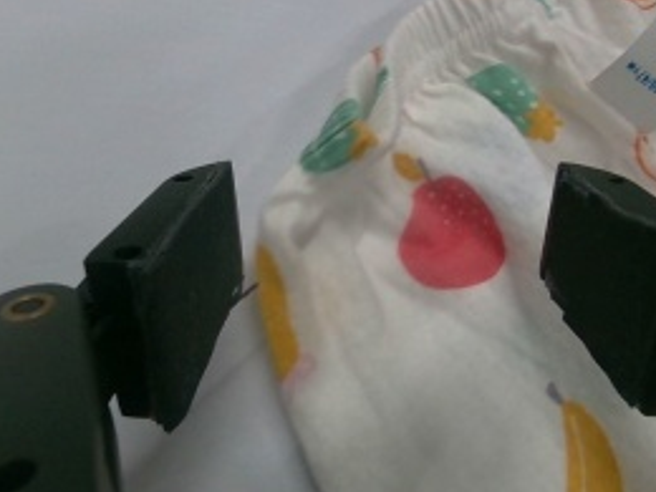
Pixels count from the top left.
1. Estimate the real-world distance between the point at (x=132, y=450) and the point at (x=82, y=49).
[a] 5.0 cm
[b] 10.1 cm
[b]
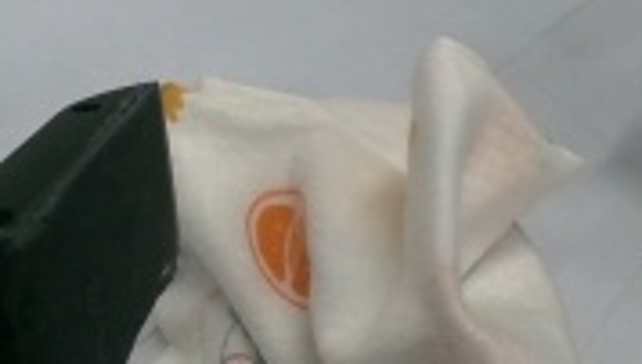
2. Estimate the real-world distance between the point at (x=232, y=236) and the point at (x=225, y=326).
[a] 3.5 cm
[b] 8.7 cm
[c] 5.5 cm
[a]
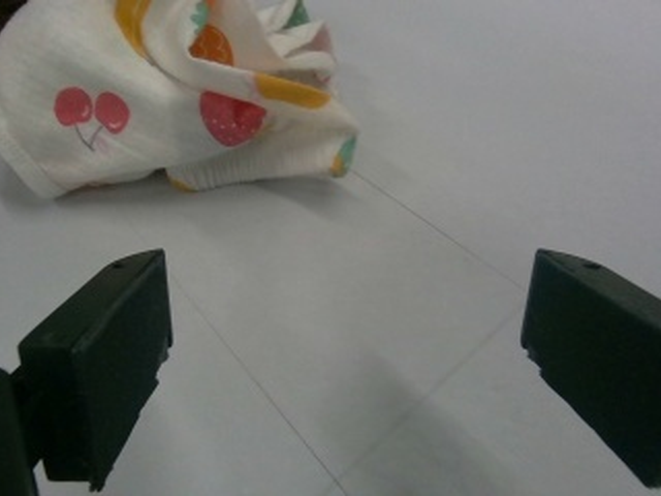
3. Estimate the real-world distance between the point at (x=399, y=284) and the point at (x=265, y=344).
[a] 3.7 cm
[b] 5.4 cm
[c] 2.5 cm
[b]
